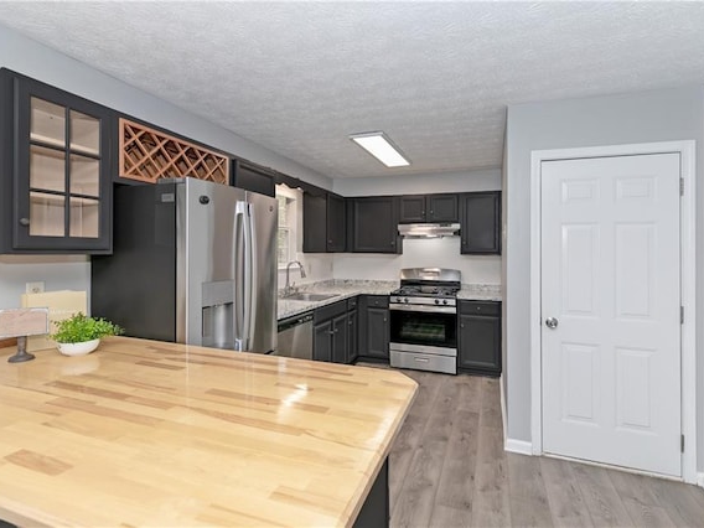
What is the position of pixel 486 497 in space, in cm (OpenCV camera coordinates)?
(79, 138, 240)

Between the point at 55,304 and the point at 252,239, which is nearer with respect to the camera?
the point at 55,304

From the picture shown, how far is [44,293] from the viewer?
2.07 metres

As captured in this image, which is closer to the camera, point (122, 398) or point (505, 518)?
point (122, 398)

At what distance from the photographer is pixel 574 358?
287 cm

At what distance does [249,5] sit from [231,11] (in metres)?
0.10

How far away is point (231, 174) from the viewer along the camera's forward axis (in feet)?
10.6

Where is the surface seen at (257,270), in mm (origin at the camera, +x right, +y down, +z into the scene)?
(-652, 47, 2744)

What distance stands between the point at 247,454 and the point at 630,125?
3058 mm

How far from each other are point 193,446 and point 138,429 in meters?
0.21

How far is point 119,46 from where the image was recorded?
6.82 ft

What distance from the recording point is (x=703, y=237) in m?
2.57

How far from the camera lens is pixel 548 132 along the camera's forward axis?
2868 millimetres

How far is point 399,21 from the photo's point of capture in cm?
186

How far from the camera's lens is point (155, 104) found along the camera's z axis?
275 centimetres

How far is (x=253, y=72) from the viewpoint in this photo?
238 centimetres

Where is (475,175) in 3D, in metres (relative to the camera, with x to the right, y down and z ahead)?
(1.60, -1.15, 5.26)

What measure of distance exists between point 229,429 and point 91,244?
1530mm

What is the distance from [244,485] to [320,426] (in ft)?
1.03

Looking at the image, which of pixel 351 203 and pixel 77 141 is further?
pixel 351 203

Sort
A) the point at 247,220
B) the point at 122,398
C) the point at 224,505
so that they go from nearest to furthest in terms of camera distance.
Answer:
the point at 224,505 → the point at 122,398 → the point at 247,220

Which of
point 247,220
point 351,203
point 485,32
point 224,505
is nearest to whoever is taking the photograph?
point 224,505

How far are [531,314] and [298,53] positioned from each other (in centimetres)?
230
